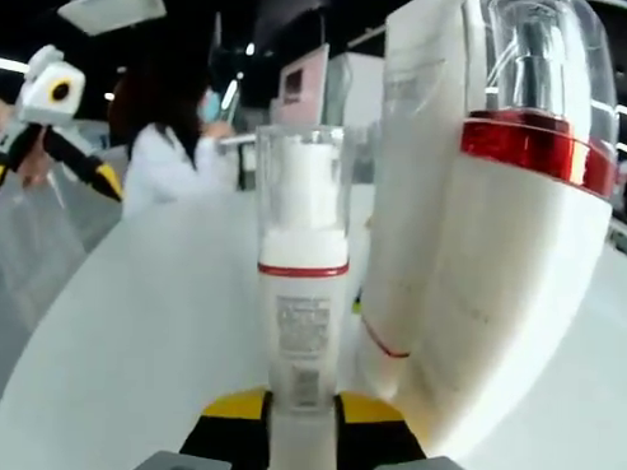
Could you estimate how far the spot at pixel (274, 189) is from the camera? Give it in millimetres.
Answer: Around 70 millimetres.
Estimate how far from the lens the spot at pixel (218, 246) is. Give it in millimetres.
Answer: Depth: 300 millimetres.
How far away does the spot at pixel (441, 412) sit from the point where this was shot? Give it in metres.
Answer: About 0.064 metres.
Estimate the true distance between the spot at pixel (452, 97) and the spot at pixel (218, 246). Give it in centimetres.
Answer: Straight line: 28.3 centimetres.
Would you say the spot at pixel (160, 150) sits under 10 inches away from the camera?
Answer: no
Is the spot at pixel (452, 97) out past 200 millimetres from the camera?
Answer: no
